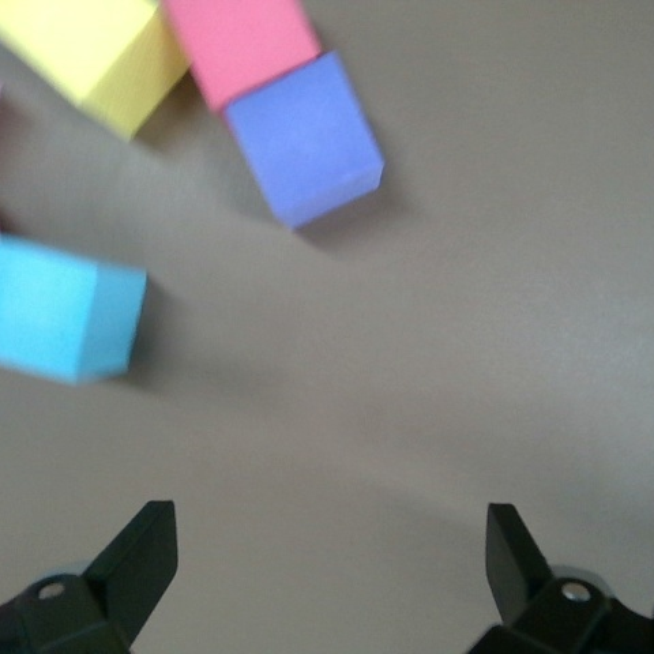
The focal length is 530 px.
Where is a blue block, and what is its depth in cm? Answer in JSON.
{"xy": [307, 139], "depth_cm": 25.9}
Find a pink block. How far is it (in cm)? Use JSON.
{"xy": [243, 44], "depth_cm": 25.6}
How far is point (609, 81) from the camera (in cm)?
31.8
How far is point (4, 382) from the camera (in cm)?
32.4
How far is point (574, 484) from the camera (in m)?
0.34
